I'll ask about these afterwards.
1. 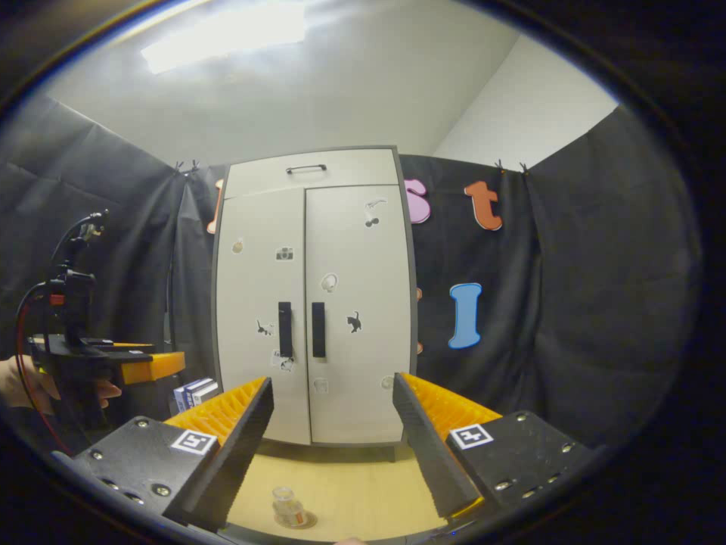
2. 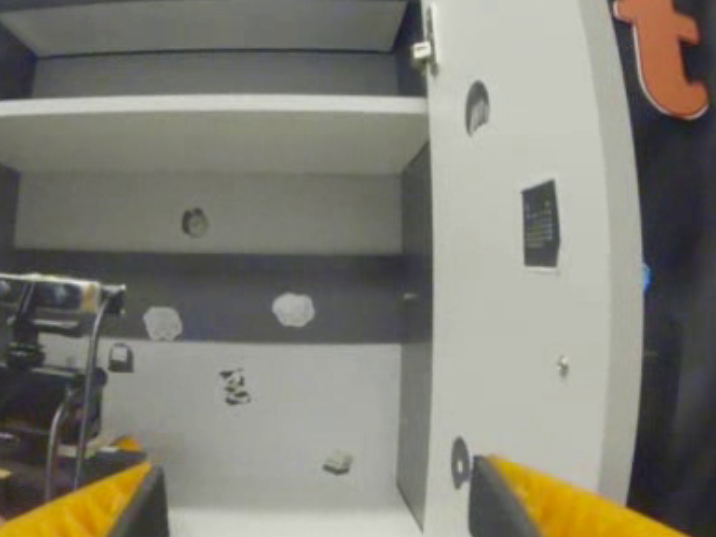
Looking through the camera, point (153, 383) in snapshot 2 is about 28.8 inches away.
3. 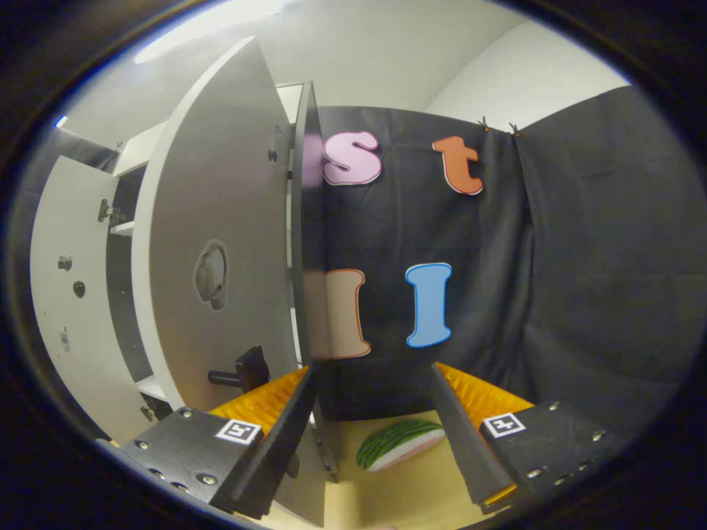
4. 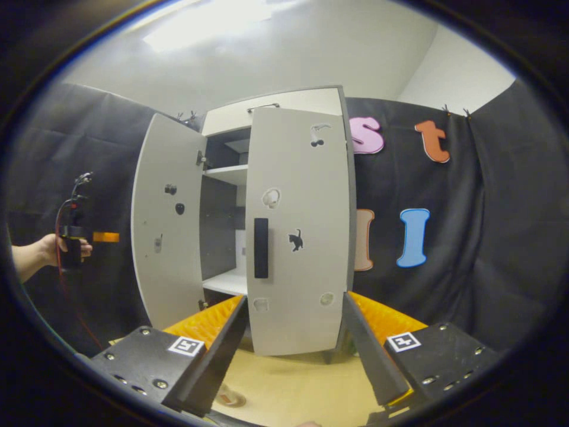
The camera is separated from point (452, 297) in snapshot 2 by 16.8 inches.
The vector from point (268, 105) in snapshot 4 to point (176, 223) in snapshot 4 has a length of 21.7 inches.
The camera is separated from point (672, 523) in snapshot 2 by 35.6 inches.
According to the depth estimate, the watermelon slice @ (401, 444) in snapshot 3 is 18.0 inches from the camera.
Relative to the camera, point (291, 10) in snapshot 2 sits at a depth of 23.9 inches.
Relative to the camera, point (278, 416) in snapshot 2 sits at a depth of 29.5 inches.
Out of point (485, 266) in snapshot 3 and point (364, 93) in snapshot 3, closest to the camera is point (485, 266) in snapshot 3.
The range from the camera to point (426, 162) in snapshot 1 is 43.6 inches.
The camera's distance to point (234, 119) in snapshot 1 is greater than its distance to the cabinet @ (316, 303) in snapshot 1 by 44.4 inches.
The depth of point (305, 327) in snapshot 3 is 13.2 inches.
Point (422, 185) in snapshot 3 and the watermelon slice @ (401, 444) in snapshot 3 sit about 36.2 inches from each other.
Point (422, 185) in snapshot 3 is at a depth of 29.3 inches.
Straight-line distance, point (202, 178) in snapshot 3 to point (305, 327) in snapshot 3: 10.7 inches.
